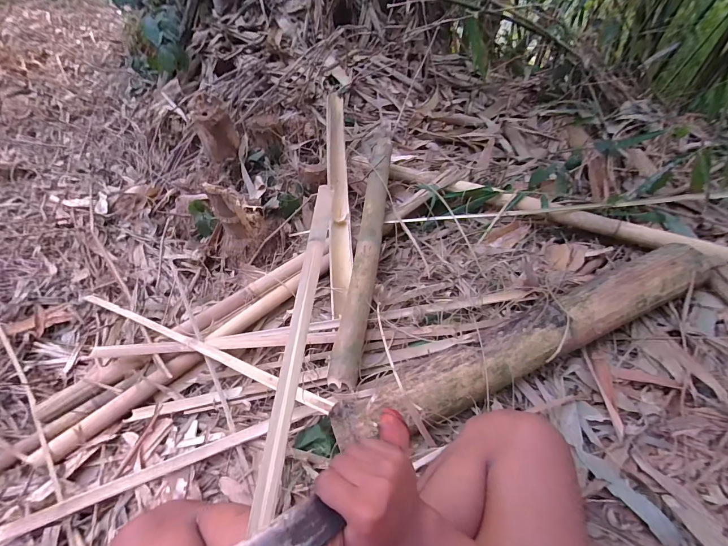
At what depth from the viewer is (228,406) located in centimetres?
73.0

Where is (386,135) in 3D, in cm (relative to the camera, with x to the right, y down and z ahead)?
(8.5, -52.3, 125.7)

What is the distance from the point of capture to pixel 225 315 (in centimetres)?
88.2

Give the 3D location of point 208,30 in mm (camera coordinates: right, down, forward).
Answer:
(-774, -1210, 1650)

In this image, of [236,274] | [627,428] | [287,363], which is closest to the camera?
[287,363]

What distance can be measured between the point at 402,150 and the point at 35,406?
1.283 m

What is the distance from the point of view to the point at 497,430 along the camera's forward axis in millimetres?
452

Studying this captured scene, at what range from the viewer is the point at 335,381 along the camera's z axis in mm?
678

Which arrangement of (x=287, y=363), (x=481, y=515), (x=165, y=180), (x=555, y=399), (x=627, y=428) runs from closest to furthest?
1. (x=287, y=363)
2. (x=481, y=515)
3. (x=627, y=428)
4. (x=555, y=399)
5. (x=165, y=180)

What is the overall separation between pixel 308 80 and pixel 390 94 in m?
0.347

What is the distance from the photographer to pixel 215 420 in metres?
0.734

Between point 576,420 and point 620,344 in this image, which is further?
point 620,344

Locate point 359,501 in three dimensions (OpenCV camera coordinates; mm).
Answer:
(-4, 194, 282)

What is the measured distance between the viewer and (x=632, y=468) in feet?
1.791

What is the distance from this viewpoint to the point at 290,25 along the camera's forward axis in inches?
58.80

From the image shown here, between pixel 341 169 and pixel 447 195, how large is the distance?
0.347 metres

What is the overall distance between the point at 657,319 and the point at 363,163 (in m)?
0.965

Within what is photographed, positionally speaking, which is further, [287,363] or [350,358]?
[350,358]

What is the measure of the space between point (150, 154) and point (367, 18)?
119.8cm

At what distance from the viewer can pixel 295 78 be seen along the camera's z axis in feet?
4.571

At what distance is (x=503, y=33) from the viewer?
2.094 m

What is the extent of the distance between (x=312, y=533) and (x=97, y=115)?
2.691 metres
